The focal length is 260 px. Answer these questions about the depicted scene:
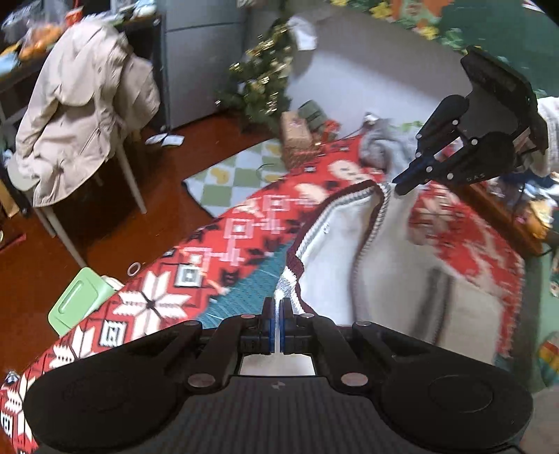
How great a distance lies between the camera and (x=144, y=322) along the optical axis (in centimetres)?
27.0

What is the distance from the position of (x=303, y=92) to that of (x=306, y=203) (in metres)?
1.154

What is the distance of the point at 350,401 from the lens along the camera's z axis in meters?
0.052

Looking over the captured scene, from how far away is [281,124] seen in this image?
1182 mm

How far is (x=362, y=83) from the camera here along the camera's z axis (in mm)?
1021

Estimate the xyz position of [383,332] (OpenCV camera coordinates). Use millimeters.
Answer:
(38, 33, 85)

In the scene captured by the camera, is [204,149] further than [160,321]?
Yes

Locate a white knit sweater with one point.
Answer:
(384, 251)

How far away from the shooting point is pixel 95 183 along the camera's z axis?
1.046 meters

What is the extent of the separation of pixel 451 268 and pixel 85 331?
563 millimetres

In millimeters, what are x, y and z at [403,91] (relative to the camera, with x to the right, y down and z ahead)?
(549, -673, 911)

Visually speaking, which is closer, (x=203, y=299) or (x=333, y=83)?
(x=203, y=299)

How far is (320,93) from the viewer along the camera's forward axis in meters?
1.208

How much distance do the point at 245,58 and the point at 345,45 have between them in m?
0.585

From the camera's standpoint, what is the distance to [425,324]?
30.3 cm

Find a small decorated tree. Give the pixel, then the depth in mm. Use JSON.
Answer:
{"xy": [265, 77], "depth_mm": 1159}

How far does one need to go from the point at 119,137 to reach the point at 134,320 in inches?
28.89

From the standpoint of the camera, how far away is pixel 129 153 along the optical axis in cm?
118.1

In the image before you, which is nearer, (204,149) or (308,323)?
(308,323)
